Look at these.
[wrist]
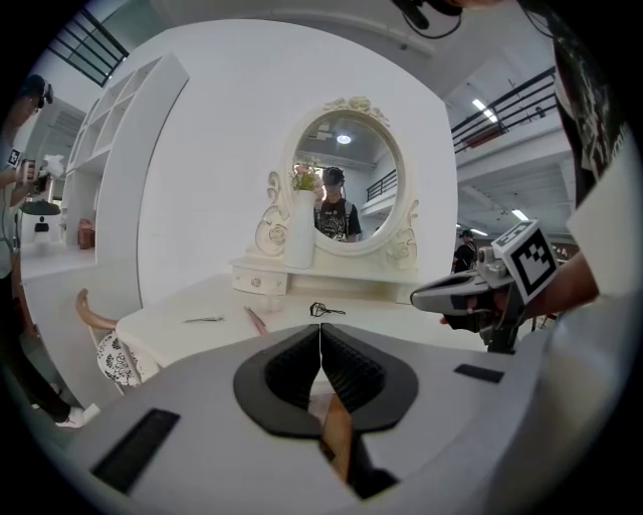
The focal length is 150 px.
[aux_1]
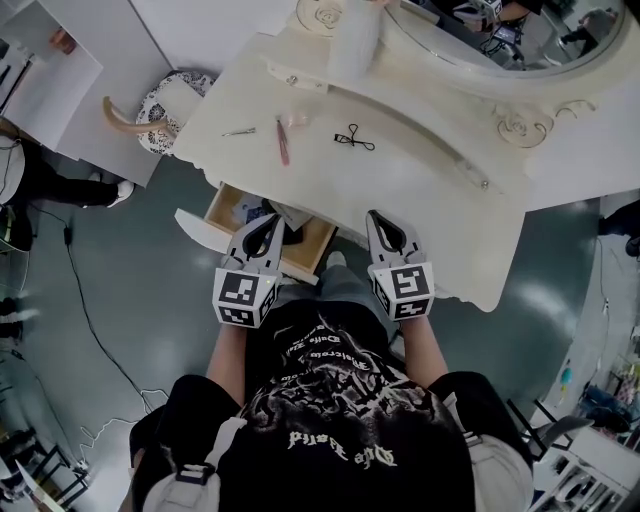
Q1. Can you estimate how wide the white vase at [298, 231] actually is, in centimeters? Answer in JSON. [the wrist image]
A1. {"answer_cm": 8.4}

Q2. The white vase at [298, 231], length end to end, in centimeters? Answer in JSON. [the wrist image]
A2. {"answer_cm": 23.2}

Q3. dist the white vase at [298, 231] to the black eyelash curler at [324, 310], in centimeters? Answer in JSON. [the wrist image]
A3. {"answer_cm": 23.9}

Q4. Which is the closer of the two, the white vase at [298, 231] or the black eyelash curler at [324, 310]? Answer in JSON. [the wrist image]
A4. {"answer": "black eyelash curler"}

